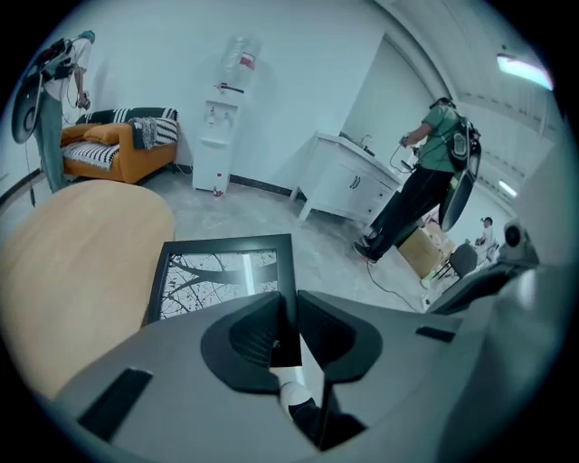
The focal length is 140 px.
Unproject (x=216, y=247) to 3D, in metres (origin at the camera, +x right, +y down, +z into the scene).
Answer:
(-0.072, 0.019, 0.128)

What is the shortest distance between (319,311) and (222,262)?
0.098m

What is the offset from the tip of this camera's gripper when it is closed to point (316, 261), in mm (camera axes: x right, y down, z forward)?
(188, 180, 818)

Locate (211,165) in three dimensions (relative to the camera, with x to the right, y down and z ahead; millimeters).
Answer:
(-605, -495, 939)

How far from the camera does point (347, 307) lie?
67 mm

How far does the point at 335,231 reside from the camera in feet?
4.489

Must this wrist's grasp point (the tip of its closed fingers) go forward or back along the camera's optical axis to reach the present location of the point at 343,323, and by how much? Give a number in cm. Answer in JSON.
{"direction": "back", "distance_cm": 5.2}

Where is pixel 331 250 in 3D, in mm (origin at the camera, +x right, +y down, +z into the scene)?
(361, 187, 1097)

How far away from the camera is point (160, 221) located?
192 millimetres

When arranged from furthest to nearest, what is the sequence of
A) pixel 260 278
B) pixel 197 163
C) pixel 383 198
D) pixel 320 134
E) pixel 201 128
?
pixel 383 198 → pixel 320 134 → pixel 197 163 → pixel 201 128 → pixel 260 278

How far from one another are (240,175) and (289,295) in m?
1.473

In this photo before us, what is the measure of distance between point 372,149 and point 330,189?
3.791ft

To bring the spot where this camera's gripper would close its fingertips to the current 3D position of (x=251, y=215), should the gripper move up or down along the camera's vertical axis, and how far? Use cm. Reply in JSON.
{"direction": "up", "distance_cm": 15.6}

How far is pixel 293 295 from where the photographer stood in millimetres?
111

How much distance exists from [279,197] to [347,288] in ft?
3.675

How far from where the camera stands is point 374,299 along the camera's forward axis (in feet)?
2.723

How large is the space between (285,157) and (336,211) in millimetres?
756

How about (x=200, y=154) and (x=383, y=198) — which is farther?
(x=383, y=198)

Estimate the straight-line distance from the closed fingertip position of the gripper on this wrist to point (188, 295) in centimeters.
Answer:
10.9

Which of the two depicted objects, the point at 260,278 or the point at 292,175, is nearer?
the point at 260,278

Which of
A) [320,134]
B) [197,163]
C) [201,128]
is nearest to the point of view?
[201,128]

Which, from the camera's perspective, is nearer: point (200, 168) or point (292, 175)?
point (200, 168)

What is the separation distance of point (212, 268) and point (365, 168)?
1332 mm

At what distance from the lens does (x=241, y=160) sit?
1254 mm

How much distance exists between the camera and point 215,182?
0.991m

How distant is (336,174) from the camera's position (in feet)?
3.460

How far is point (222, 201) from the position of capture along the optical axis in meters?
1.054
